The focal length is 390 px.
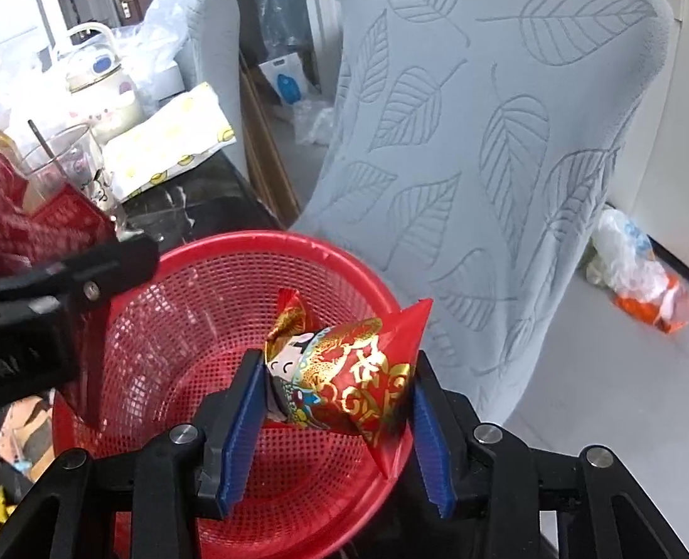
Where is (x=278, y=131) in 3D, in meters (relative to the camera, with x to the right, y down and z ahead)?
(-0.344, -0.779, 1.911)

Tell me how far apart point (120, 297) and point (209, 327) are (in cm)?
5.9

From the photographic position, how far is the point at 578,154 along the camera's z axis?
0.290 m

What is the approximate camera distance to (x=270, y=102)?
197.5 centimetres

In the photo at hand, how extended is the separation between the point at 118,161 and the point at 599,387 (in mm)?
1160

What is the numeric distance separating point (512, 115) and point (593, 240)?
0.990 meters

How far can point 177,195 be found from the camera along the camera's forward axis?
14.18 inches

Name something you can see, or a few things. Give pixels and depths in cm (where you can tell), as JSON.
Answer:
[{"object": "basket", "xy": [217, 245], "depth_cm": 21.3}, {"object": "red bag", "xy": [22, 220]}, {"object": "small red-and-gold snack packet", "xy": [342, 383], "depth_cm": 10.3}]

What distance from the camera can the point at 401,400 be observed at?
0.342 ft

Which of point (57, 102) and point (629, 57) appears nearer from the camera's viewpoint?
point (629, 57)

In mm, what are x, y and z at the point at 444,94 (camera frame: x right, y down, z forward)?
(114, -207, 390)

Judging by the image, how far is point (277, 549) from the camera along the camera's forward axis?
0.113 meters

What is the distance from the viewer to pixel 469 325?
0.425m

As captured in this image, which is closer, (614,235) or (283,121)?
(614,235)

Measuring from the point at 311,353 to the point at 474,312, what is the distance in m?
0.343

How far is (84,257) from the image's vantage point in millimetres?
99

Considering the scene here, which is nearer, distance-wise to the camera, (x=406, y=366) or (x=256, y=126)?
(x=406, y=366)

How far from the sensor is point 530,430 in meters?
0.838
